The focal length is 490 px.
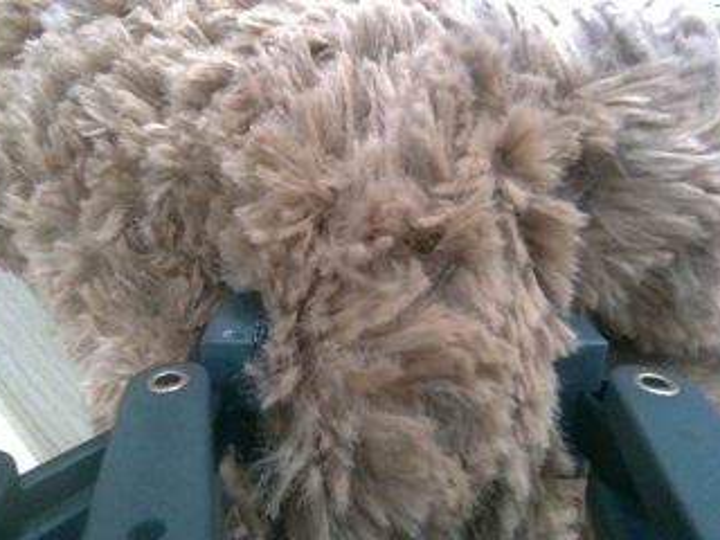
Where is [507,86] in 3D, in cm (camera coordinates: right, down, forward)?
(2.3, -2.8, 7.6)

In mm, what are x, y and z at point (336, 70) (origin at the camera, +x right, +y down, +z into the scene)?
(-4, -31, 76)

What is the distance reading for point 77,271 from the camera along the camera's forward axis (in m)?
0.09

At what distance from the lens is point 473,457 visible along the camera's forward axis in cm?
6.8

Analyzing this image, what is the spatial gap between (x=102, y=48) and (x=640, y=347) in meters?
0.11

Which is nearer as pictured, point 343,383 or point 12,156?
point 343,383

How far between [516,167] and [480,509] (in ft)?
0.17

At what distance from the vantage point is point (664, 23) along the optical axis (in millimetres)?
82

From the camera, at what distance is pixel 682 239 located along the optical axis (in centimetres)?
8.1

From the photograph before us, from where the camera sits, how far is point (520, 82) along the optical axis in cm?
7.7

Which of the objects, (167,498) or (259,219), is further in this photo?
(259,219)

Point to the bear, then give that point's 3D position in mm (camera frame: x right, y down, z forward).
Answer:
(392,293), at (5, 3, 70)

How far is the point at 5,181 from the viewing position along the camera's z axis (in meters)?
0.10

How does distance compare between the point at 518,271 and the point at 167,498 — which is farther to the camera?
the point at 518,271

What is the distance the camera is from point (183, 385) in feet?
0.21

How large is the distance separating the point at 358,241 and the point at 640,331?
5.5 centimetres

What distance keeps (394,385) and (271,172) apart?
1.44 inches

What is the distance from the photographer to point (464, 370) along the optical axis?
6.7 cm
